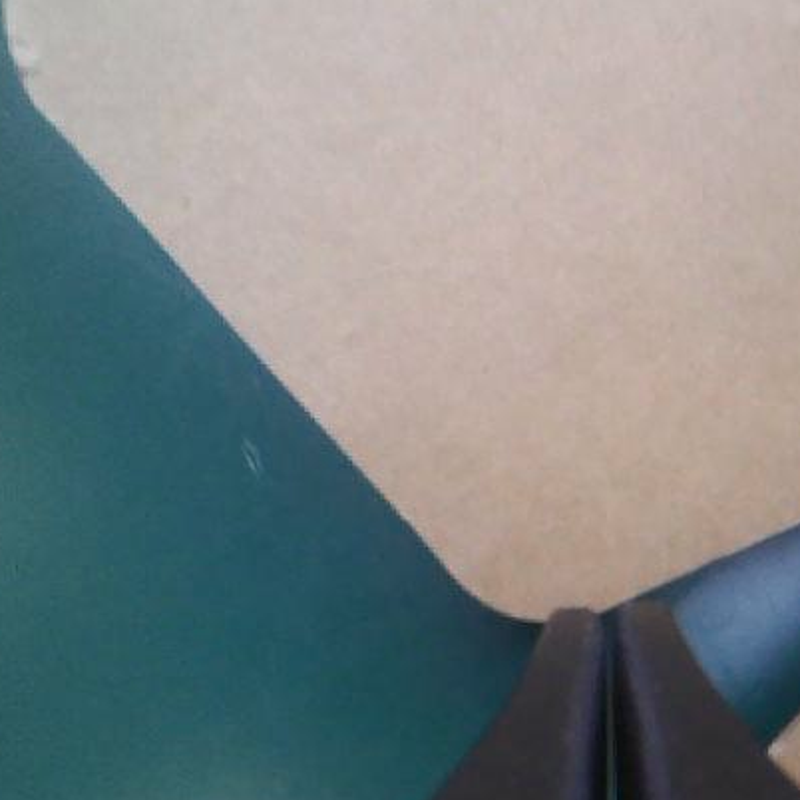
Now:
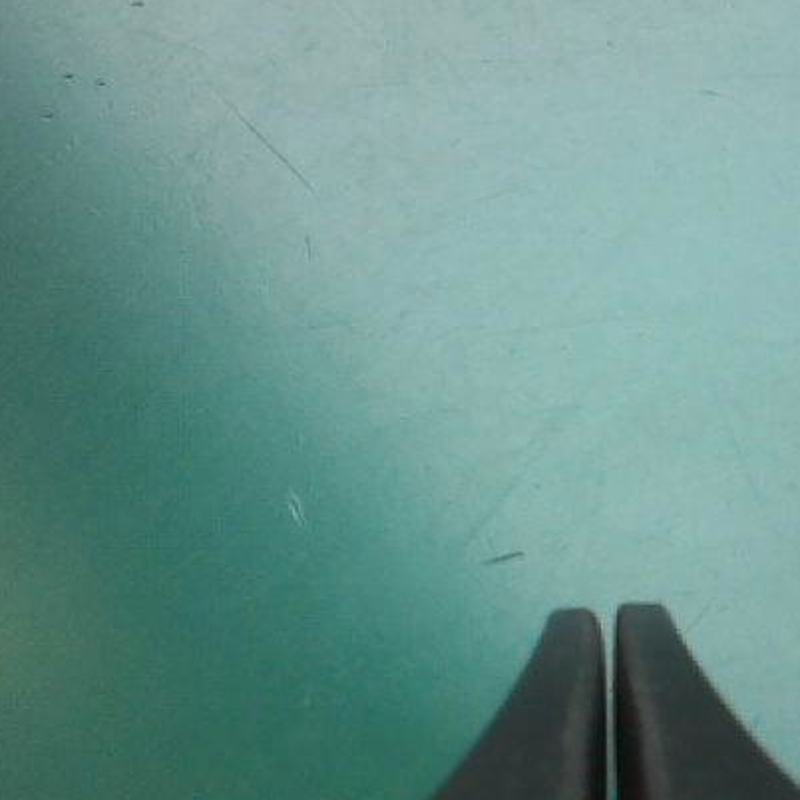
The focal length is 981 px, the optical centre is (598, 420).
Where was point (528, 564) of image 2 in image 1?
[511, 525]
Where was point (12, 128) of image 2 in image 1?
out of view
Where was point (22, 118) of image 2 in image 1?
out of view
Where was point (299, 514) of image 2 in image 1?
[257, 468]
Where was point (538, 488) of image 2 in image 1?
[521, 441]
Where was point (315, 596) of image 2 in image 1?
[279, 559]
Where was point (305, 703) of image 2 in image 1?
[272, 675]
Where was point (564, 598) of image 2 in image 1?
[550, 562]
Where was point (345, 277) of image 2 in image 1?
[299, 196]
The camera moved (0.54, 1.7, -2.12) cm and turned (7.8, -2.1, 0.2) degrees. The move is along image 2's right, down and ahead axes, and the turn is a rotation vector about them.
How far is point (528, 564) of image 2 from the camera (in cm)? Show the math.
Same point in image 1: (511, 525)
Lens distortion: small
Corrected for the turn = (511, 525) rotated by (-7.8, 2.1, -0.2) degrees = (546, 663)
Parallax in y = 663 - 564 = 99 px
Pixels from centre = 663 - 420 = 243 px
Depth = (focal length * move down - pixels from centre * move ahead) / parallax = (981 * 1.7 - 243 * (-2.12)) / 99 = (1667.7 - (-515.16)) / 99 = 2182.86 / 99 = 22.0 cm
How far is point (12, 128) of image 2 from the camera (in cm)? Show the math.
Same point in image 1: out of view, so can't triangulate
Depth ≈ 27.1 cm
